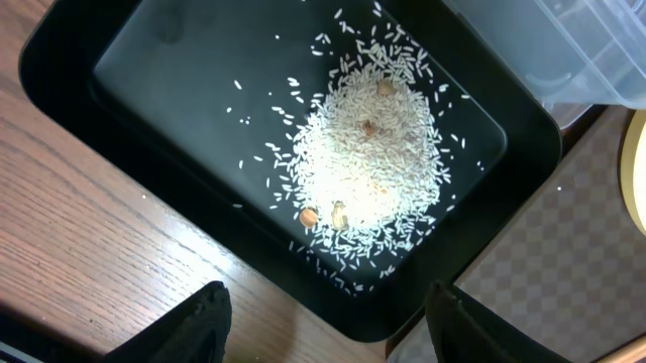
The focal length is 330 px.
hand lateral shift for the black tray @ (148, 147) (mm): left by 119
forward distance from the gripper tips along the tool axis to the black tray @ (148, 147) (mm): 137
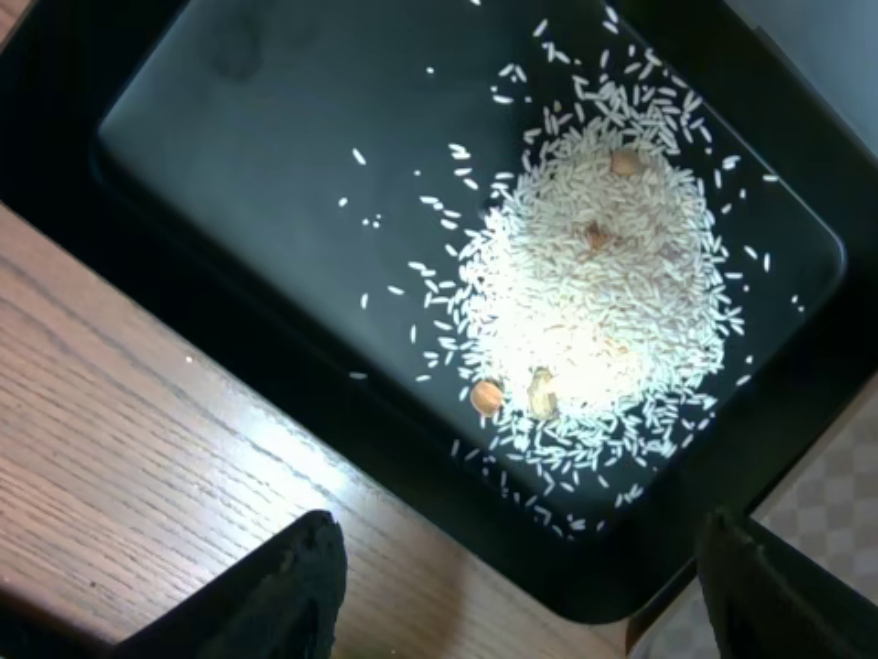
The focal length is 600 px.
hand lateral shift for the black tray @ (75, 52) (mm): left by 139
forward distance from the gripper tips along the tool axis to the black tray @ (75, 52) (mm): 135
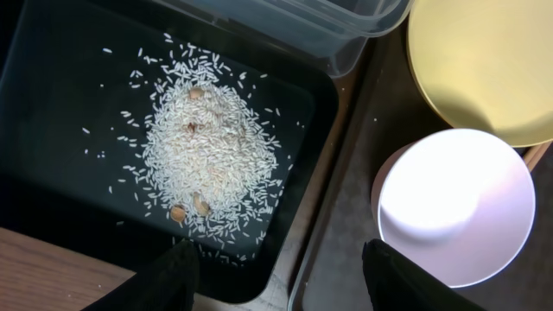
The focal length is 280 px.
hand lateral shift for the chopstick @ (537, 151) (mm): right by 234
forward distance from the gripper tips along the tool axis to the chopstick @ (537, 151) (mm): 157
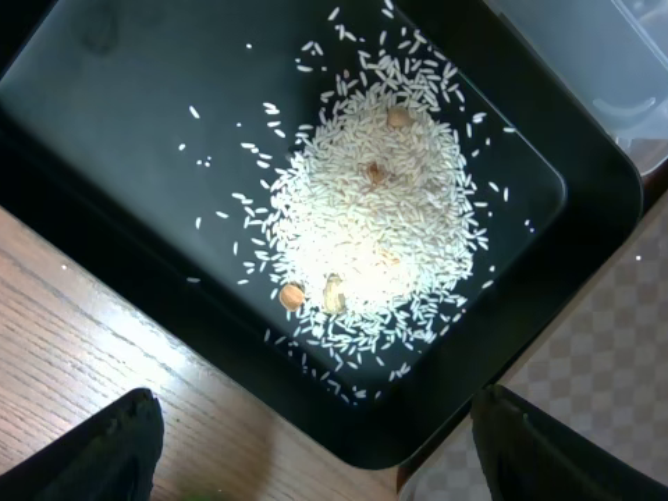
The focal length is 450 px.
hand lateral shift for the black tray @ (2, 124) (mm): left by 147
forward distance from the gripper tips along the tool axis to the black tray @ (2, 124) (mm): 146
